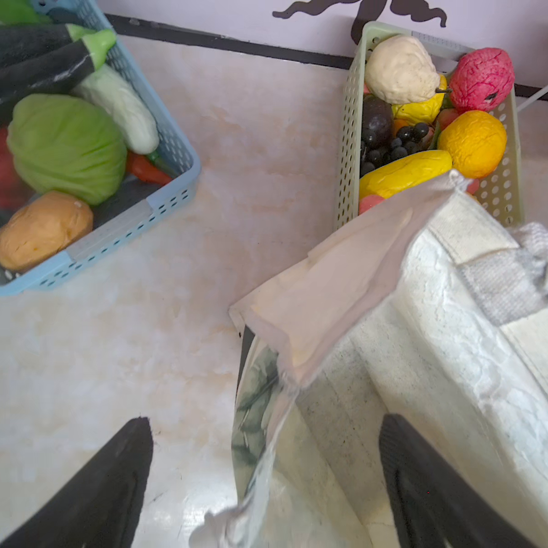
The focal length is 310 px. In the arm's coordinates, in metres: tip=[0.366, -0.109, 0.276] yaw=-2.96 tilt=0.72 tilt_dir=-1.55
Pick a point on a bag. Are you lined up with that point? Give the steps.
Bag: pixel (418, 322)
Spot straight below the gripper: (226, 368)
Error right in the picture ~ 0.121 m
Error up in the picture ~ 0.039 m
Picture right, in the arm's axes = (cos(yaw), sin(yaw)) = (cos(-2.96), sin(-2.96)) = (-0.984, -0.181)
Picture up, in the arm's axes = (-sin(yaw), cos(yaw)) = (0.181, -0.984)
Move = error right * picture right + error up * picture up = 0.121 * (-0.984, -0.181) + 0.039 * (0.181, -0.984) = (-0.112, -0.060) m
Goal = tip + move = (0.366, -0.109) + (-0.112, -0.060) = (0.254, -0.169) m
Length of the move = sqrt((-0.112)**2 + (-0.060)**2) = 0.127 m
Lined up (within 0.02 m)? 0.127 >= 0.02, so no
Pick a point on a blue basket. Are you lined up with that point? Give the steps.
Blue basket: pixel (135, 210)
Spot straight below the gripper: (226, 368)
Error right in the picture ~ -0.090 m
Error up in the picture ~ 0.139 m
Picture right, in the arm's axes = (cos(yaw), sin(yaw)) = (cos(-2.96), sin(-2.96)) = (-0.984, -0.181)
Picture up, in the arm's axes = (-sin(yaw), cos(yaw)) = (0.181, -0.984)
Move = error right * picture right + error up * picture up = -0.090 * (-0.984, -0.181) + 0.139 * (0.181, -0.984) = (0.114, -0.120) m
Goal = tip + move = (0.366, -0.109) + (0.114, -0.120) = (0.480, -0.229) m
Length of the move = sqrt(0.114**2 + (-0.120)**2) = 0.166 m
Lined up (within 0.02 m)? 0.166 >= 0.02, so no
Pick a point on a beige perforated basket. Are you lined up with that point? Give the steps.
Beige perforated basket: pixel (497, 195)
Spot straight below the gripper: (226, 368)
Error right in the picture ~ 0.336 m
Error up in the picture ~ 0.197 m
Picture right, in the arm's axes = (cos(yaw), sin(yaw)) = (cos(-2.96), sin(-2.96)) = (-0.984, -0.181)
Picture up, in the arm's axes = (-sin(yaw), cos(yaw)) = (0.181, -0.984)
Move = error right * picture right + error up * picture up = 0.336 * (-0.984, -0.181) + 0.197 * (0.181, -0.984) = (-0.295, -0.255) m
Goal = tip + move = (0.366, -0.109) + (-0.295, -0.255) = (0.071, -0.364) m
Length of the move = sqrt((-0.295)**2 + (-0.255)**2) = 0.390 m
Lined up (within 0.02 m)? 0.390 >= 0.02, so no
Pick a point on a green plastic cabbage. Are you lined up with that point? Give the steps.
Green plastic cabbage: pixel (65, 141)
Spot straight below the gripper: (226, 368)
Error right in the picture ~ -0.148 m
Error up in the picture ~ 0.185 m
Picture right, in the arm's axes = (cos(yaw), sin(yaw)) = (cos(-2.96), sin(-2.96)) = (-0.984, -0.181)
Picture up, in the arm's axes = (-sin(yaw), cos(yaw)) = (0.181, -0.984)
Move = error right * picture right + error up * picture up = -0.148 * (-0.984, -0.181) + 0.185 * (0.181, -0.984) = (0.179, -0.155) m
Goal = tip + move = (0.366, -0.109) + (0.179, -0.155) = (0.545, -0.264) m
Length of the move = sqrt(0.179**2 + (-0.155)**2) = 0.237 m
Lined up (within 0.02 m)? 0.237 >= 0.02, so no
